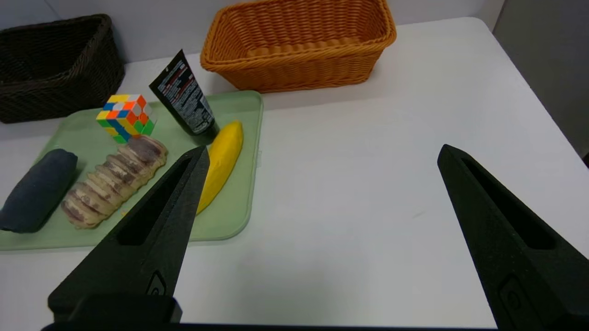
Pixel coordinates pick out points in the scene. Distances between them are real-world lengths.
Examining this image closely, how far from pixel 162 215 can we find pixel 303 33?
55.7 cm

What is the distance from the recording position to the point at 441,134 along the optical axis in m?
0.403

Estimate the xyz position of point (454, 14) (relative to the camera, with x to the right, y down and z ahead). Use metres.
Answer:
(0.298, -0.290, 0.560)

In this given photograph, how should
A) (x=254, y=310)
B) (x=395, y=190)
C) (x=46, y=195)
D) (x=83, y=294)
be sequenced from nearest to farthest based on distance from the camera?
(x=83, y=294)
(x=254, y=310)
(x=395, y=190)
(x=46, y=195)

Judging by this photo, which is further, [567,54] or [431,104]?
[567,54]

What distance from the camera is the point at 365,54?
417 mm

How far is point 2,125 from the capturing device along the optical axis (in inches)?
22.44

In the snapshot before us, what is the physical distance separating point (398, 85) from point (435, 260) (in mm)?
280

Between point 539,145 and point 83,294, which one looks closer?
point 83,294

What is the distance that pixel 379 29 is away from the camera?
0.464 metres

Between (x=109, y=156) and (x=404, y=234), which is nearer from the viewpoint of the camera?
(x=404, y=234)

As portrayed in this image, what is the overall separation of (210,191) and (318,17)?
0.380 meters

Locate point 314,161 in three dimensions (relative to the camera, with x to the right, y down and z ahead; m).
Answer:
(0.024, -0.009, 0.410)

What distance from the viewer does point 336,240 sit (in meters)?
0.337

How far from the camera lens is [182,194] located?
0.298ft

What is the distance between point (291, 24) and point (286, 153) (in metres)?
0.281

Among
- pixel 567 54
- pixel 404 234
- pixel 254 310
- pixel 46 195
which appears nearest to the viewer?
pixel 254 310

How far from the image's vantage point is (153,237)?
2.93 inches

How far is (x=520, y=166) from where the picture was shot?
0.355 meters

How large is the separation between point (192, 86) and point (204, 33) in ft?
0.834

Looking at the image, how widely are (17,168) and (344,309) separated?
22.22 inches

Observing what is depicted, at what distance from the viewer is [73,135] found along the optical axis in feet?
1.695

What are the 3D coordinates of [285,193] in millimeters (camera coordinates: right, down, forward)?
(-15, 33, 385)
